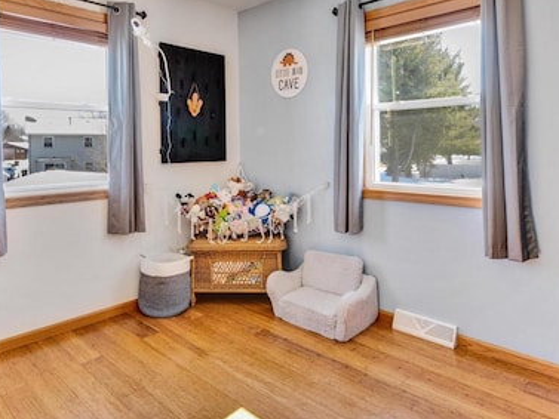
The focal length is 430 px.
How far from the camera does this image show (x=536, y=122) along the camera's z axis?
7.42 ft

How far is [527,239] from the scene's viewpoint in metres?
2.31

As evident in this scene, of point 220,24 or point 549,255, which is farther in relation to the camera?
point 220,24

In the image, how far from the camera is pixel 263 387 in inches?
87.0

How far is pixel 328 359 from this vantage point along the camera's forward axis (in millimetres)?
2510

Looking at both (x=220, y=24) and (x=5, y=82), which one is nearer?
(x=5, y=82)

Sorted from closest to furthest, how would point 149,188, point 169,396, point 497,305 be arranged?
point 169,396, point 497,305, point 149,188

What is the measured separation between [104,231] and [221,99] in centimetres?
146

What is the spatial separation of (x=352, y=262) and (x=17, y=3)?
264 centimetres

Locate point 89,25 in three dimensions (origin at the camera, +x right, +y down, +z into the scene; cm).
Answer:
(-125, -121, 271)

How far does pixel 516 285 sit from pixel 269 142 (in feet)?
6.72

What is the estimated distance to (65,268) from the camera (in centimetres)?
281

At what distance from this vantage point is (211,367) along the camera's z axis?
7.86ft

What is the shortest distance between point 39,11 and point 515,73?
273 centimetres

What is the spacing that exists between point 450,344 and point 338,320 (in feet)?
2.18

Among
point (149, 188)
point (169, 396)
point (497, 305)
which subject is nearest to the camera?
point (169, 396)

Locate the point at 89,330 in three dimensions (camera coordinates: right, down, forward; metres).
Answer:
(-1.25, 0.79, 2.85)

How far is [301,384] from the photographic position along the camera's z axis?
2.24 metres

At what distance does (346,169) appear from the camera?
9.52 ft

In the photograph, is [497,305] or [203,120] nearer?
[497,305]

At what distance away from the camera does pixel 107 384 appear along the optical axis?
2.23 meters

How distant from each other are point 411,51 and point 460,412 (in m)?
2.08

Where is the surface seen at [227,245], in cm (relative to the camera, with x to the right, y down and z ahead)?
(-39, 26, 326)
